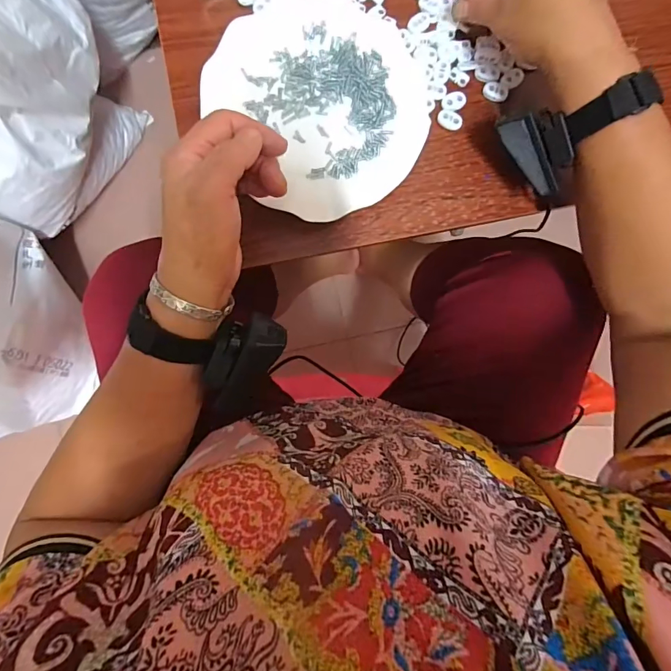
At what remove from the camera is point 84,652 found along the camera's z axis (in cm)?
19.1

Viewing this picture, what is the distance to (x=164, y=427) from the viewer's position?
0.293 meters

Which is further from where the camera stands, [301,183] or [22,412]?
[22,412]

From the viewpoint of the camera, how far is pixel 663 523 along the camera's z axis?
21.1 cm

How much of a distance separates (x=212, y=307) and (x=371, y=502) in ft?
0.479

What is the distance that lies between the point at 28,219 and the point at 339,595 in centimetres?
70.5

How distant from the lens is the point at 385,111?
343 millimetres

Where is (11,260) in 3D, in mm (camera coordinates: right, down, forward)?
(-498, -119, 602)

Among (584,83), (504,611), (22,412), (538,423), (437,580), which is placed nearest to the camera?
(504,611)

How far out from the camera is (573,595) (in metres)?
0.196

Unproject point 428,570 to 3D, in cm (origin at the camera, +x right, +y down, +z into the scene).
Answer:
(4.2, 10.9, 21.6)

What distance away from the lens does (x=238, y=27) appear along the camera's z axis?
12.39 inches

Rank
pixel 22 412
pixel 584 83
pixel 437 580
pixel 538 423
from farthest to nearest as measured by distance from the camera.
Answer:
1. pixel 22 412
2. pixel 538 423
3. pixel 584 83
4. pixel 437 580

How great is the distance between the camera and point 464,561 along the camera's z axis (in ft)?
0.688

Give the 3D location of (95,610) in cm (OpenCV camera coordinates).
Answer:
(-11.7, 13.0, 21.3)

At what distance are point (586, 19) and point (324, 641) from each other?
39.5 cm

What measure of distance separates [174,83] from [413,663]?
0.411m

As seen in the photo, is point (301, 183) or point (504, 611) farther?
point (301, 183)

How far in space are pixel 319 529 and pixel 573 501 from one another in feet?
0.434

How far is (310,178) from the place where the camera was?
0.341 m

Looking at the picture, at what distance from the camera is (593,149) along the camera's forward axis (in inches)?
11.49

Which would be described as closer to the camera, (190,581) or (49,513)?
(190,581)

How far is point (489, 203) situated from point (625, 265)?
0.389 ft
